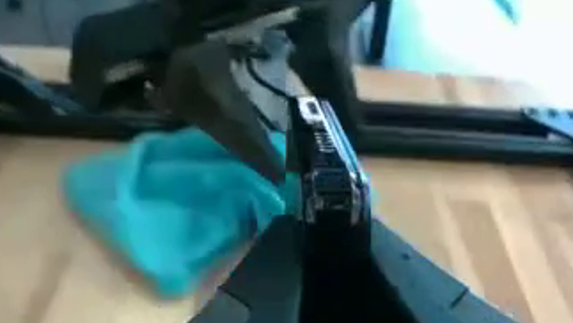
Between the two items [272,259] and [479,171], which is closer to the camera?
[272,259]

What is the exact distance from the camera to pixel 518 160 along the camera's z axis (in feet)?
1.761

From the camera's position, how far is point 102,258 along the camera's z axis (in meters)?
0.412

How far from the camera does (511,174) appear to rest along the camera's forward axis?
52.6cm

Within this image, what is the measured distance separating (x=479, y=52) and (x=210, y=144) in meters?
2.369

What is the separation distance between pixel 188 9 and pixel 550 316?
31.3cm

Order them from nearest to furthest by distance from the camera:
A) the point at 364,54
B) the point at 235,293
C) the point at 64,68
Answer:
the point at 235,293 → the point at 64,68 → the point at 364,54

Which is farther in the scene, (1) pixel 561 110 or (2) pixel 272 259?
(1) pixel 561 110

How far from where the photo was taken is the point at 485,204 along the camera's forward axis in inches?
19.22

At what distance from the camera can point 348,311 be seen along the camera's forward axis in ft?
0.286

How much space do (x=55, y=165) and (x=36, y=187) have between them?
30 millimetres

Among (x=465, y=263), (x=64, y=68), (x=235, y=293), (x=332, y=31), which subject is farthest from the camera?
(x=64, y=68)

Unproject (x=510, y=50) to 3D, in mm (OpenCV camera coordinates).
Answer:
(1020, -507, 2640)

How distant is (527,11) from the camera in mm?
3044

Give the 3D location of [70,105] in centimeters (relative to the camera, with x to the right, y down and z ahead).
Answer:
(-19.9, -5.1, 53.1)

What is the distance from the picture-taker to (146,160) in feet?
1.545

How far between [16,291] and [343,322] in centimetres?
35.5

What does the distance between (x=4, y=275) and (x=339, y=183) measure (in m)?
0.370

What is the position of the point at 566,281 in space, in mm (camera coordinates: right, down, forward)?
(205, 87, 424)

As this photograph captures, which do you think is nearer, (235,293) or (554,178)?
(235,293)

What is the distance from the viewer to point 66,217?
1.456 ft

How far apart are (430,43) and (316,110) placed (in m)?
2.645

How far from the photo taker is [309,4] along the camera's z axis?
30.2 cm
